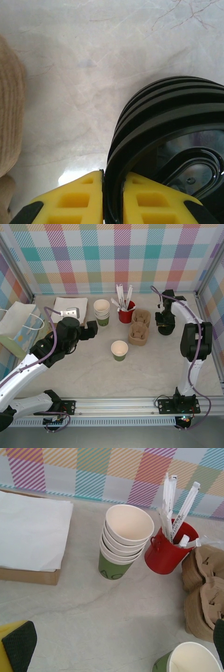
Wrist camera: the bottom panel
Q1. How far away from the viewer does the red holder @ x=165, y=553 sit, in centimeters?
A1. Around 41.7 cm

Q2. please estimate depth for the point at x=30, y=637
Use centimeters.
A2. Around 9.1 cm

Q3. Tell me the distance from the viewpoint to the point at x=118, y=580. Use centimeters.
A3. Around 44.6 cm

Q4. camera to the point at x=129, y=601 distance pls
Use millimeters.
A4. Around 421 mm

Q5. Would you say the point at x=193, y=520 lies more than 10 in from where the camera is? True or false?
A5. True

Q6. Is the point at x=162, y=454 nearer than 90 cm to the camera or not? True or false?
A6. True

